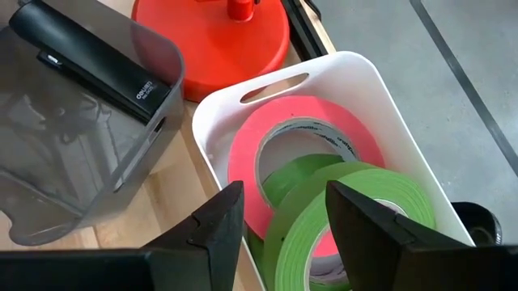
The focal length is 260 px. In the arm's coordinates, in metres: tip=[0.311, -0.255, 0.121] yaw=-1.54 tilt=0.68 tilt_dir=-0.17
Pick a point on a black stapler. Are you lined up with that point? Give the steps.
Black stapler: at (92, 59)
Going straight down, the gripper lands at: (262, 205)
Gap right in the image ≈ -0.125 m
Gap up in the image ≈ 0.101 m
Image right, in the arm's axes = (cos(yaw), sin(yaw)) = (cos(-1.54), sin(-1.54)) = (0.031, -1.000)
Image up, in the arm's axes = (-sin(yaw), cos(yaw)) = (1.000, 0.031)
Move = gap right * image right + gap up * image up = -0.125 * (0.031, -1.000) + 0.101 * (1.000, 0.031) = (0.097, 0.128) m
Target = tip + move = (0.311, -0.255) + (0.097, 0.128) = (0.408, -0.127) m
Distance to move = sqrt(0.097^2 + 0.128^2) = 0.161 m
Lined up (within 0.02 m)? 0.161 >= 0.02, so no
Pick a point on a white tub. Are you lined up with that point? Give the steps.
White tub: at (368, 96)
Going straight down, the gripper lands at: (262, 205)
Gap right in the image ≈ 0.081 m
Gap up in the image ≈ 0.083 m
Image right, in the arm's axes = (cos(yaw), sin(yaw)) = (cos(-1.54), sin(-1.54)) = (0.031, -1.000)
Image up, in the arm's axes = (-sin(yaw), cos(yaw)) = (1.000, 0.031)
Move = gap right * image right + gap up * image up = 0.081 * (0.031, -1.000) + 0.083 * (1.000, 0.031) = (0.086, -0.078) m
Target = tip + move = (0.311, -0.255) + (0.086, -0.078) = (0.397, -0.333) m
Distance to move = sqrt(0.086^2 + (-0.078)^2) = 0.116 m
Lined up (within 0.02 m)? 0.116 >= 0.02, so no
